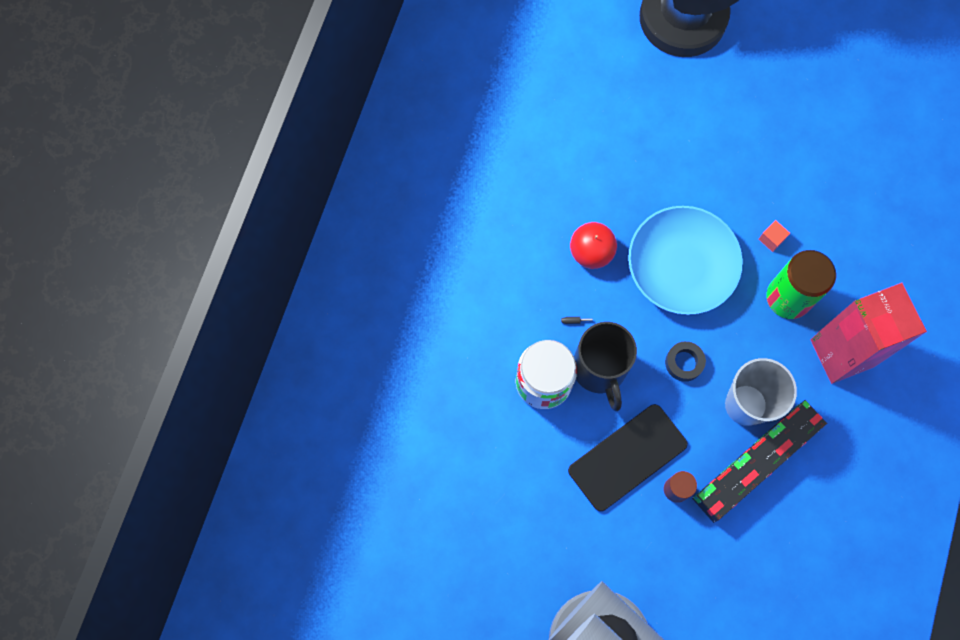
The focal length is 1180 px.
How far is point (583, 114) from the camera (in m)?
1.77
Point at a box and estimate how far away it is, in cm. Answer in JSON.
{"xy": [868, 333], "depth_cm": 148.8}
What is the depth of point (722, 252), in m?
1.70
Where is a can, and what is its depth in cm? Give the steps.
Location: (801, 284)
Edge pixels: (784, 268), (817, 301)
Apparent size = sqrt((817 - 784)^2 + (301 - 268)^2) = 47 px
Physical size: about 6.2 cm
Depth = focal length * physical size / apparent size = 1180 * 6.2 / 47 = 155.7 cm
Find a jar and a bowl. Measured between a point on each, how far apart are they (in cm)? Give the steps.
Jar: at (546, 374), depth: about 156.4 cm
Bowl: at (685, 260), depth: about 170.9 cm
Offset in the image plane: about 26.2 cm
Depth offset = 170.9 - 156.4 = 14.5 cm
Straight-line distance = sqrt(offset in the image plane^2 + depth offset^2) = sqrt(26.2^2 + 14.5^2) = 29.9 cm
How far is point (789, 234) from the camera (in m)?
1.73
